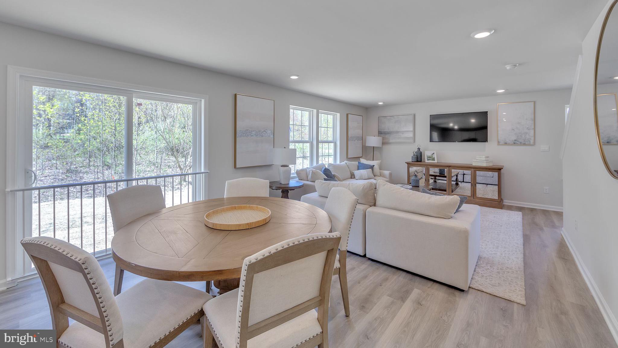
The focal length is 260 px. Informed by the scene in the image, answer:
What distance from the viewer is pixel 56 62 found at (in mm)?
2479

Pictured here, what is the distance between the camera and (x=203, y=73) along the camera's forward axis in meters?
3.63

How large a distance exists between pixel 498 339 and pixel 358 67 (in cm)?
314

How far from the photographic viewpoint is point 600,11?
2.04 meters

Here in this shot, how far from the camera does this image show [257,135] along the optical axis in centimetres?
434

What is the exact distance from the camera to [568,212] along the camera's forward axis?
322 centimetres

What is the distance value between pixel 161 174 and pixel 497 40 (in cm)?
404

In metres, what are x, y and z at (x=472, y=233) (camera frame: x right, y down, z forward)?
(1.45, 0.52, 2.33)

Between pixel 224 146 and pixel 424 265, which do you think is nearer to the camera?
pixel 424 265

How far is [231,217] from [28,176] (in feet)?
6.86

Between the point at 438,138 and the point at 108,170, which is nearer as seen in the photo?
the point at 108,170

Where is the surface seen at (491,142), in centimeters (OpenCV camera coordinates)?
(385, -67, 558)

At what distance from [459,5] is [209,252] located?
2.39 meters

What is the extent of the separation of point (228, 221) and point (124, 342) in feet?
2.67

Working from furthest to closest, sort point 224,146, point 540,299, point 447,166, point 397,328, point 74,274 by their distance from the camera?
point 447,166 → point 224,146 → point 540,299 → point 397,328 → point 74,274

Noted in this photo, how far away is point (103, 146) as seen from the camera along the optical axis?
285 cm

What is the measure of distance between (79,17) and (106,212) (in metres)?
1.88

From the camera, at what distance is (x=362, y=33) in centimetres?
247

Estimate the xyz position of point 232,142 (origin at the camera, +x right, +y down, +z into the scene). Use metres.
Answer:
(-1.18, -0.48, 4.04)

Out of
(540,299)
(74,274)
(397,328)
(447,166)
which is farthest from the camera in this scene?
(447,166)

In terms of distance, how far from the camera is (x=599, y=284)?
204 cm

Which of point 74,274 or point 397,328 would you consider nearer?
point 74,274

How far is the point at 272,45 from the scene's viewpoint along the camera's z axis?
276cm
